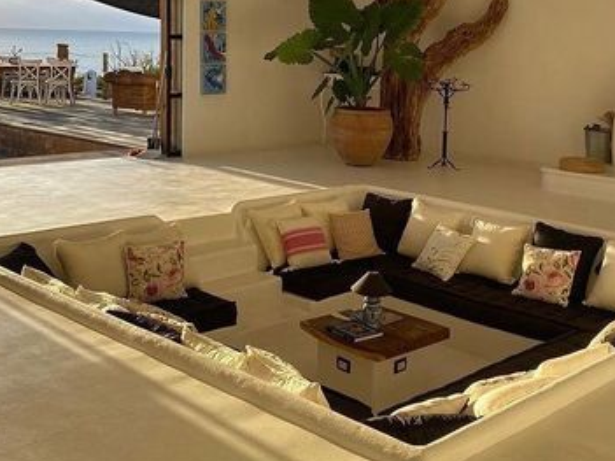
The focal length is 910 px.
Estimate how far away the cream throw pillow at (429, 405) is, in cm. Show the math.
Edges: (391, 414), (468, 401)
True size ≈ 27.5 cm
Size in pixels = √((468 − 391)² + (414 − 401)²) = 78 px
Depth = focal length × true size / size in pixels = 910 × 27.5 / 78 = 320.8 cm
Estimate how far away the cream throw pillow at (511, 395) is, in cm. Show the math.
Edges: (473, 413), (548, 380)
True size ≈ 29.6 cm
Size in pixels = √((548 − 473)² + (413 − 380)²) = 82 px
Depth = focal length × true size / size in pixels = 910 × 29.6 / 82 = 328.5 cm
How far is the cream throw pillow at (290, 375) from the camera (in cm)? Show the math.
Edges: (242, 361), (327, 401)
True size ≈ 35.2 cm
Size in pixels = √((327 − 242)² + (401 − 361)²) = 94 px
Depth = focal length × true size / size in pixels = 910 × 35.2 / 94 = 340.8 cm
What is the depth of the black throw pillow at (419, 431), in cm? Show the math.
Edges: (366, 422), (473, 421)
True size ≈ 36.0 cm
Size in pixels = √((473 − 366)² + (422 − 421)²) = 107 px
Depth = focal length × true size / size in pixels = 910 × 36.0 / 107 = 306.2 cm
